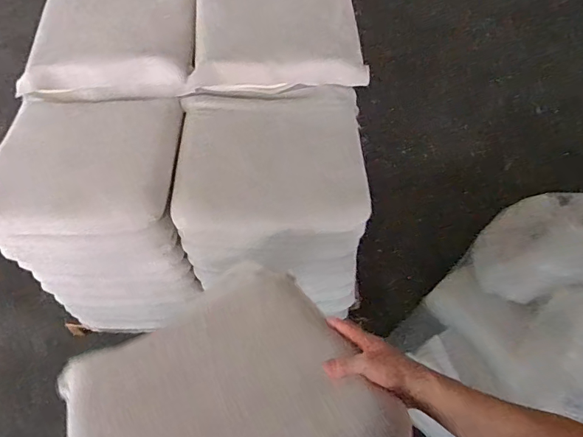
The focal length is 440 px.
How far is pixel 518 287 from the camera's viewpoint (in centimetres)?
136.1

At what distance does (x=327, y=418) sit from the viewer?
1.810 ft

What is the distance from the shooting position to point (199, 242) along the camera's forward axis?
0.988 m

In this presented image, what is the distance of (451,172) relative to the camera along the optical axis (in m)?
1.602

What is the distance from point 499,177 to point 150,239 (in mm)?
1189

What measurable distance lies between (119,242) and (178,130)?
0.999 feet

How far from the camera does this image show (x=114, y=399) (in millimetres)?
652

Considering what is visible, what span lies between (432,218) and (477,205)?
152 millimetres

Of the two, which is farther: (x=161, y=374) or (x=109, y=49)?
(x=109, y=49)

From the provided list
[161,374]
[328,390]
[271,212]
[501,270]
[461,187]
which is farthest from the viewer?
[461,187]

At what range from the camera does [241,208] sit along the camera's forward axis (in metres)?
0.943

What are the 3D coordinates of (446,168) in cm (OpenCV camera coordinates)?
(55.4, -17.7, 160.0)

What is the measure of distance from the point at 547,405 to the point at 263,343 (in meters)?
0.819

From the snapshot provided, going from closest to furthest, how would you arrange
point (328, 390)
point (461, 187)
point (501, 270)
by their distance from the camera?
point (328, 390) < point (501, 270) < point (461, 187)

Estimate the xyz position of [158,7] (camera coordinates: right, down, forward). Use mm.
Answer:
(-370, -584, 1219)

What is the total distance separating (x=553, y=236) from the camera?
4.504ft

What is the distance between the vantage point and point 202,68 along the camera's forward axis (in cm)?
112.4

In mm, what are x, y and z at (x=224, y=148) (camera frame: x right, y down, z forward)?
(-150, -155, 972)

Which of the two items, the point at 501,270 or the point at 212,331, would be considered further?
the point at 501,270

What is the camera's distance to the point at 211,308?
0.766m

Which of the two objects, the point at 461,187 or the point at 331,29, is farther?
the point at 461,187

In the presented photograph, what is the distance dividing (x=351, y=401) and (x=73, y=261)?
0.835 meters

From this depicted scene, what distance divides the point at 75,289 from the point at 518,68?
1505 mm
